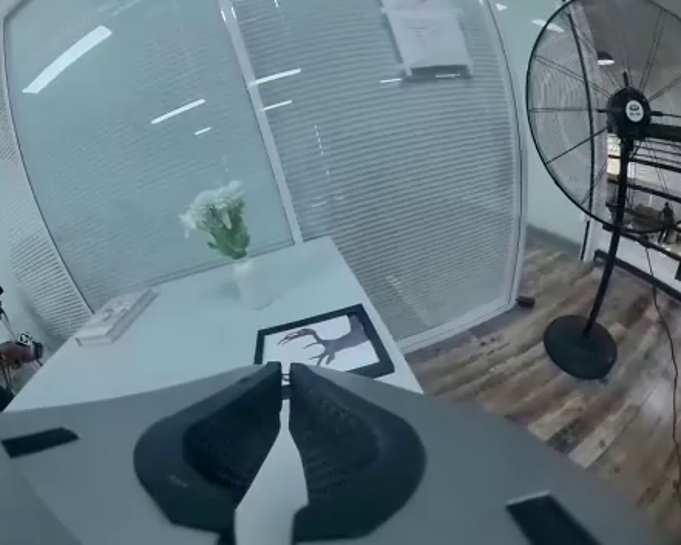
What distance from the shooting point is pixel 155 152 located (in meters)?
0.569

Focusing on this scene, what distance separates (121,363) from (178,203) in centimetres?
56.2

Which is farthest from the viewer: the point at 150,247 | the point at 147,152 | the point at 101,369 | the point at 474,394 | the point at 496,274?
the point at 496,274

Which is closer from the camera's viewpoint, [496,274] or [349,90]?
[349,90]

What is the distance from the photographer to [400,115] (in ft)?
2.441

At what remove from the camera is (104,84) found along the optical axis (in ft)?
1.279

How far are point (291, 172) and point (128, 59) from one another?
2.433ft

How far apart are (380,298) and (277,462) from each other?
0.865 m

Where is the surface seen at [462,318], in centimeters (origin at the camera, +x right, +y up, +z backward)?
(67.1, -25.7, -126.4)

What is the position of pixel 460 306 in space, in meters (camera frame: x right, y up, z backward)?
(0.631, -0.181, -1.210)

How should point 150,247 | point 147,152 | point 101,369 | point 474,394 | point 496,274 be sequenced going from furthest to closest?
point 496,274
point 474,394
point 150,247
point 147,152
point 101,369

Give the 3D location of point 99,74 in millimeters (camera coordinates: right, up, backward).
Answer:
(-815, 706, -365)

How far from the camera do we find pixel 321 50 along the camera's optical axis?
581mm

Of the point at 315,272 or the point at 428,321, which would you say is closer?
the point at 315,272

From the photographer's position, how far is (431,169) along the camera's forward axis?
860 mm

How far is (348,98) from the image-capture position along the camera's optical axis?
2.220 feet

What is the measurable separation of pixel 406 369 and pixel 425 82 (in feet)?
3.072

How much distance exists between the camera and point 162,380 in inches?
13.54

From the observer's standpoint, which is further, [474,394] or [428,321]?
[428,321]

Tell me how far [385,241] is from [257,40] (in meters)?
0.867

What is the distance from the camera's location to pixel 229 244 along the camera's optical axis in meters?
0.430

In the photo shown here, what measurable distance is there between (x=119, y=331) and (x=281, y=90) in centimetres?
91.9

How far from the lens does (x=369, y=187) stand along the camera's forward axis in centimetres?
83.2
